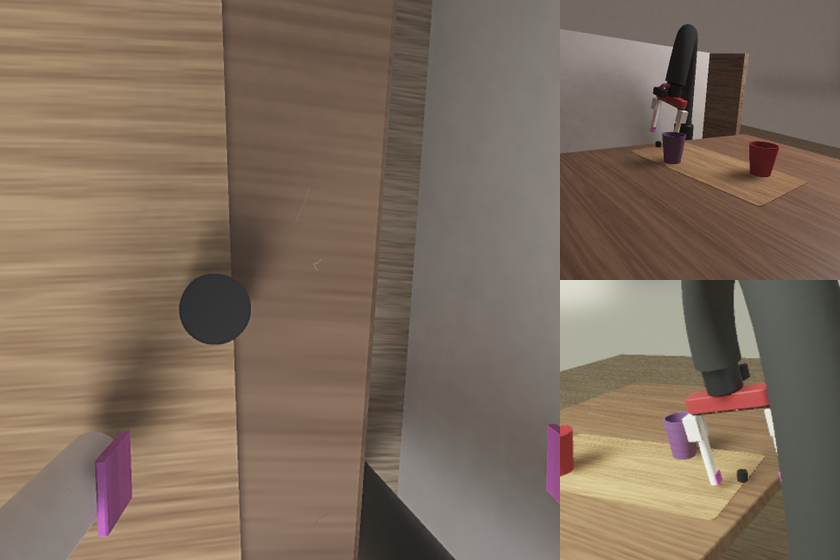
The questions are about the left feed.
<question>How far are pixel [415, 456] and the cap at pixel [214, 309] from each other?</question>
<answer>The direct distance between pixel [415, 456] and the cap at pixel [214, 309] works out to 0.839 m.</answer>
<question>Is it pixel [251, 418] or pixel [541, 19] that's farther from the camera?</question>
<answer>Looking at pixel [251, 418] and pixel [541, 19], the one further back is pixel [541, 19].</answer>
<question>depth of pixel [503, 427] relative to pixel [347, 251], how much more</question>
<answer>The distance from the camera to pixel [503, 427] minus the distance to pixel [347, 251] comes out to 0.488 m.</answer>
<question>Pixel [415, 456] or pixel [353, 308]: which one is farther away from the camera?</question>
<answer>Of pixel [415, 456] and pixel [353, 308], the one with the larger depth is pixel [415, 456].</answer>
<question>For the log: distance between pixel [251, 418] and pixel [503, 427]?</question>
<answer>The distance of pixel [251, 418] from pixel [503, 427] is about 0.573 m.</answer>
